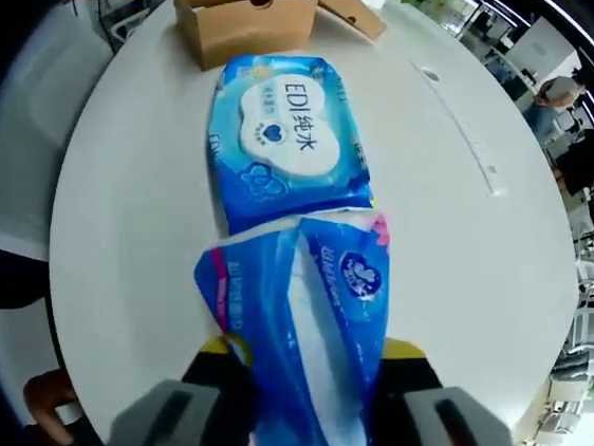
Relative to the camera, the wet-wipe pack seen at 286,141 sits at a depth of 15 centimeters.
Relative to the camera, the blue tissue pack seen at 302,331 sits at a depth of 7 centimeters.
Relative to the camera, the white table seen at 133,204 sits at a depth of 15 centimeters.
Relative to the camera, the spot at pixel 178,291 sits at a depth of 14 centimeters.
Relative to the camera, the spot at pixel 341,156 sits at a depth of 16 centimeters.
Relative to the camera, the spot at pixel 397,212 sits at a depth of 19 centimeters.
